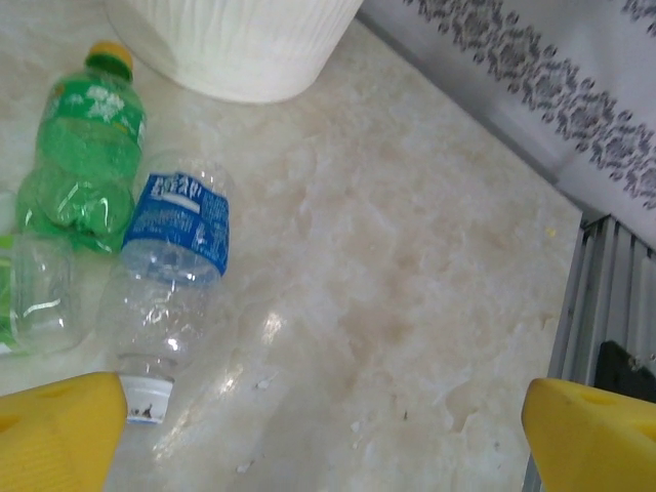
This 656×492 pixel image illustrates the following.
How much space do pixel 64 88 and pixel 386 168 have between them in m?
0.28

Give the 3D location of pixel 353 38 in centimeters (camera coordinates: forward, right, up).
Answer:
(50.1, 4.0, 26.4)

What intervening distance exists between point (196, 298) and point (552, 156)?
525 mm

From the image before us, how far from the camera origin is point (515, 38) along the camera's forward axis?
0.48 m

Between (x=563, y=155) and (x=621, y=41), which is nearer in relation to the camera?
(x=621, y=41)

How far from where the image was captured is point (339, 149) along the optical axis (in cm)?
40.3

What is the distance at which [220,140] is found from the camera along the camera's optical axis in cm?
34.9

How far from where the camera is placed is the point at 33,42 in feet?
1.05

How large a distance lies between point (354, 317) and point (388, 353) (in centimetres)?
4.0

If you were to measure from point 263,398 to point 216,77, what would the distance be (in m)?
0.26

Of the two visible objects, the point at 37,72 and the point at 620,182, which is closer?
the point at 37,72

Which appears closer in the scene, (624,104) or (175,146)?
(175,146)

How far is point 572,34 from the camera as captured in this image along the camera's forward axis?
1.484 feet

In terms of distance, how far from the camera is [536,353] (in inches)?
15.16

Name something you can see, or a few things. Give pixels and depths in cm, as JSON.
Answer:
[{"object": "green bottle", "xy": [87, 154], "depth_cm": 23.5}, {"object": "blue-labelled bottle", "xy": [169, 256], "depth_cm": 22.6}]

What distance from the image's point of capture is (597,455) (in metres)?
0.07

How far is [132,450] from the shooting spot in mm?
228

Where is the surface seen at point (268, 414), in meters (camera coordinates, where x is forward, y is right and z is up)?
(0.265, -0.035, -0.109)
